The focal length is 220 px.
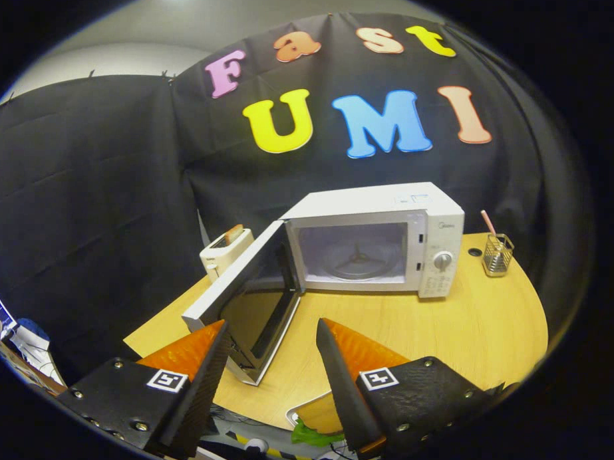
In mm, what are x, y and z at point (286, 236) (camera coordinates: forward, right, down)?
(495, -47, 16)

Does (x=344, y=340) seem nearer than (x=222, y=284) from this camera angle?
Yes

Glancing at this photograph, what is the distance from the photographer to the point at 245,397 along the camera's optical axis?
0.268m

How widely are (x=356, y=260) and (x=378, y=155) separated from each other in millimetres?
476

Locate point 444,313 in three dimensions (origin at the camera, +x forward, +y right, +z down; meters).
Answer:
(0.386, 0.321, 0.206)

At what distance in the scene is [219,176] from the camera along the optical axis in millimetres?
1029

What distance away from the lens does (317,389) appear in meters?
0.276

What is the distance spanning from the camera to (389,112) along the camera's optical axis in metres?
0.682

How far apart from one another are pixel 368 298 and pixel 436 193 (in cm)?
34.2

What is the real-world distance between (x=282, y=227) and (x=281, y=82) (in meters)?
0.815

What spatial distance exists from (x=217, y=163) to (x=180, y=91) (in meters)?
0.664

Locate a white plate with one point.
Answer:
(293,417)

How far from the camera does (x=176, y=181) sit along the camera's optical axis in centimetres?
98.8

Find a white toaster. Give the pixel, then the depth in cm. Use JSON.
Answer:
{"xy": [223, 252], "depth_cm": 62.1}

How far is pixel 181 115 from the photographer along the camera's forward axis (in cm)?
95.3

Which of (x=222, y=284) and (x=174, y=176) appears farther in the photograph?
(x=174, y=176)

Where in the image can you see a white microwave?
(375, 239)

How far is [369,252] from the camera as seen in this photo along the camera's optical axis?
0.631m

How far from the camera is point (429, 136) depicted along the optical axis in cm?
66.1

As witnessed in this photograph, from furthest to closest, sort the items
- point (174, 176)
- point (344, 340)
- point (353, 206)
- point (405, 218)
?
1. point (174, 176)
2. point (353, 206)
3. point (405, 218)
4. point (344, 340)

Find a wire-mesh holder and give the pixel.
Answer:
(497, 254)

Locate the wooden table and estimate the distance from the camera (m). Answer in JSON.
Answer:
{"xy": [442, 328], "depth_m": 0.348}
